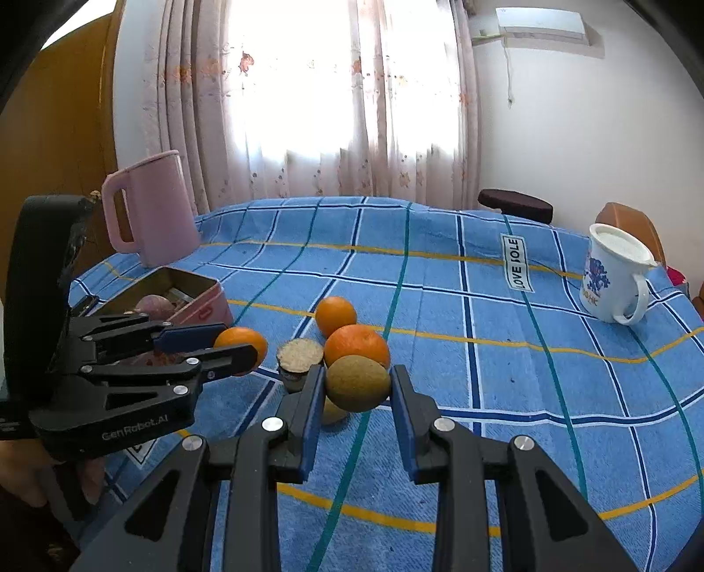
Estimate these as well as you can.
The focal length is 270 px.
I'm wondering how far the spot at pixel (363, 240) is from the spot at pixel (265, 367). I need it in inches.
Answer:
9.6 inches
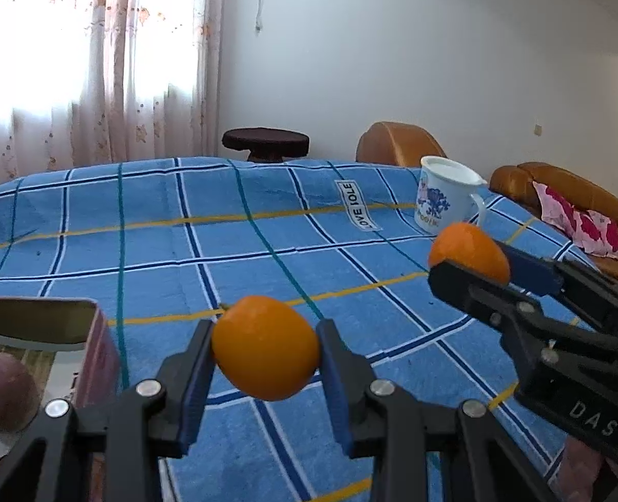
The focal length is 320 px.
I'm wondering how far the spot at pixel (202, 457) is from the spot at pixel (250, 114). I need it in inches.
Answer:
100.8 inches
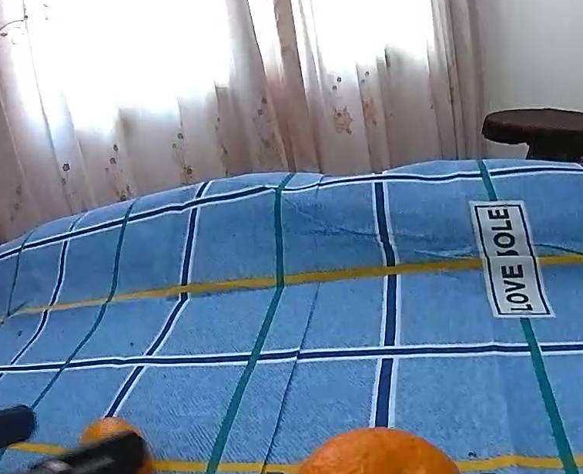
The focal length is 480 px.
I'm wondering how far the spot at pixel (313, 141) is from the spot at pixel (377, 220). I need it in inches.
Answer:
51.9 inches
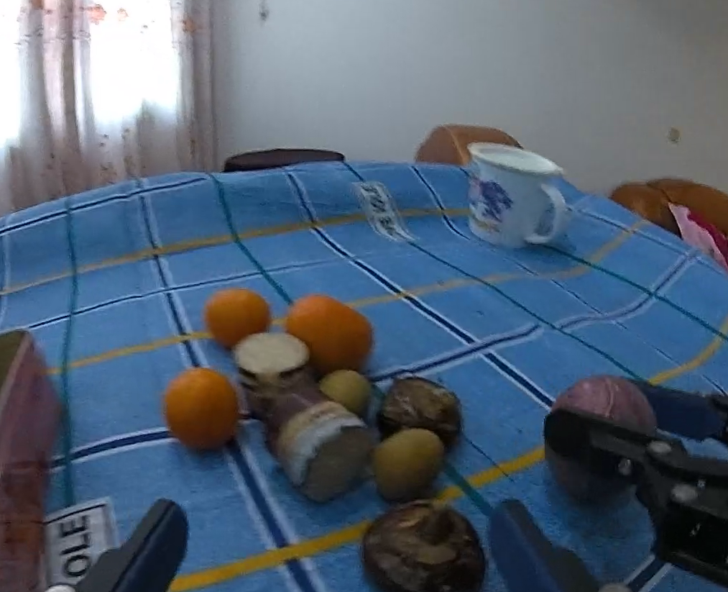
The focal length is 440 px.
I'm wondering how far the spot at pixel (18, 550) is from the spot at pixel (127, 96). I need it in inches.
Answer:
77.2 inches
